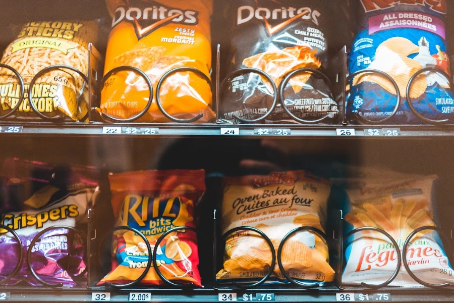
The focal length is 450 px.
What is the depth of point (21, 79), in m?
0.587
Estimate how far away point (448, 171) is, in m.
0.689
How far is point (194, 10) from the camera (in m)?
0.650
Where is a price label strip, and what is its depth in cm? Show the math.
Position in the image: (139, 131)
Opposite edges: (121, 131), (159, 131)
Size in the image = 159 − 121 = 38 px
Real size ≈ 4.8 cm
Depth = focal length × real size ÷ size in the image = 450 × 4.8 ÷ 38 = 56.8 cm
